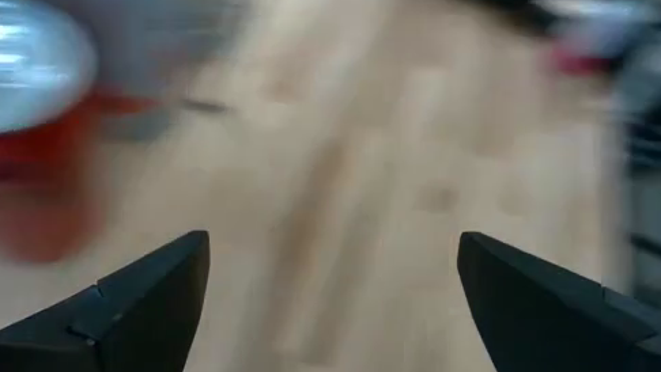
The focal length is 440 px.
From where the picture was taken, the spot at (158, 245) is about 38 cm away.
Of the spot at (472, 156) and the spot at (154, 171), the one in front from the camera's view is the spot at (154, 171).
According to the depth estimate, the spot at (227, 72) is 49 cm from the camera.
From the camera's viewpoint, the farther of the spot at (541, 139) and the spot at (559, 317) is the spot at (541, 139).
